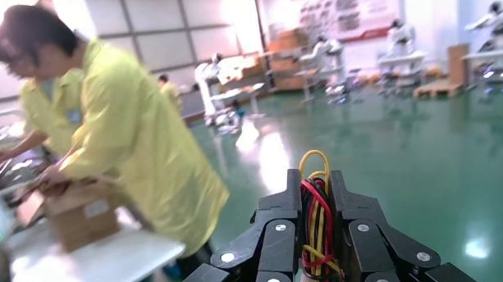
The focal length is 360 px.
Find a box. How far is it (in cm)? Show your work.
Location: (81, 216)
Edge pixels: (64, 193), (75, 249)
Size in pixels = √((75 - 64)² + (249 - 193)²) = 57 px
True size ≈ 26.3 cm
Depth = focal length × true size / size in pixels = 360 × 26.3 / 57 = 166.1 cm
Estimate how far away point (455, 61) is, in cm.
613.0
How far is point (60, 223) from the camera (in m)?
1.55
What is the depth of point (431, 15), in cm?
657.0
